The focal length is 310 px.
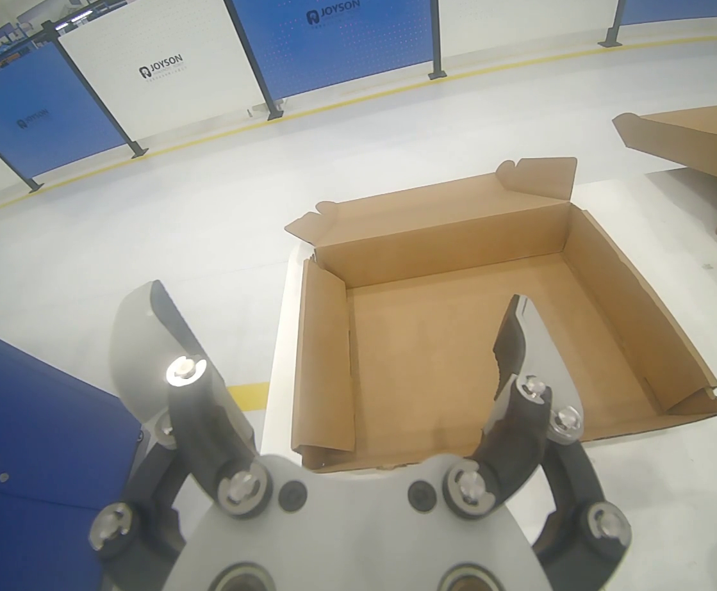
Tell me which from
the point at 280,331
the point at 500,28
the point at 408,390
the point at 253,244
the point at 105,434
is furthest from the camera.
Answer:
the point at 500,28

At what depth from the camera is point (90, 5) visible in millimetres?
1860

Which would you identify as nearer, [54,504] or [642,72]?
[54,504]

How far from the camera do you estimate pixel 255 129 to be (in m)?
2.635

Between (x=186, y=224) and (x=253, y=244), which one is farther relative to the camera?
(x=186, y=224)

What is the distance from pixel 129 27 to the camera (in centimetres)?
199.8

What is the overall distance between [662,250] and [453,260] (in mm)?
253

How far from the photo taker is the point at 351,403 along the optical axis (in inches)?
12.02

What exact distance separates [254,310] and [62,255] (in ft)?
5.879

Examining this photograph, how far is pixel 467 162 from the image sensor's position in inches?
66.06

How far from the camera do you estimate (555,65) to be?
7.118ft

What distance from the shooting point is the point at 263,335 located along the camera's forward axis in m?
1.332

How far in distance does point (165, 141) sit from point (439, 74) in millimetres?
2565

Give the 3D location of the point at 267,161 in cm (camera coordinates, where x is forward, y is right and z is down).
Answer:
(221.0, -66.9, -98.7)

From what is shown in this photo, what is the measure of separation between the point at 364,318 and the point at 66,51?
3.373 m

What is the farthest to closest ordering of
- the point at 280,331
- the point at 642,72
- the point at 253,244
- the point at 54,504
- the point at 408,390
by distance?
1. the point at 642,72
2. the point at 253,244
3. the point at 54,504
4. the point at 280,331
5. the point at 408,390

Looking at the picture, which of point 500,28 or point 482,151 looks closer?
point 482,151

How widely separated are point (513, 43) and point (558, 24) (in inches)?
13.70

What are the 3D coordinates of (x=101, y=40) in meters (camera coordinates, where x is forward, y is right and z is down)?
(2.040, -1.919, -1.892)

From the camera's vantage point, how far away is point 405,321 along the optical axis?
14.34 inches

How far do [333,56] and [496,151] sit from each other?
5.158 ft

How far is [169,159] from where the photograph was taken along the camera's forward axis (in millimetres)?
2639

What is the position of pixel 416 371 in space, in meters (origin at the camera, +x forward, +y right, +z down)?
(0.325, 0.061, 0.080)
